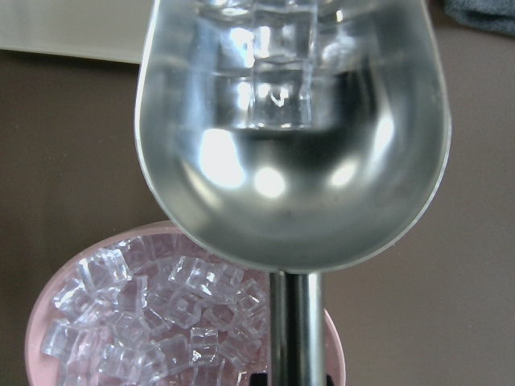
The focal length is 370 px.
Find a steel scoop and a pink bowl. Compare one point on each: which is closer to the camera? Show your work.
Steel scoop: pixel (294, 126), depth: about 14.0 cm
Pink bowl: pixel (42, 366), depth: about 22.9 cm
Comparison: 14.0 < 22.9
Closer to the camera: steel scoop
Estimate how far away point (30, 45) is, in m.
0.266
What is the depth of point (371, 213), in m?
0.133
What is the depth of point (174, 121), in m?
0.134
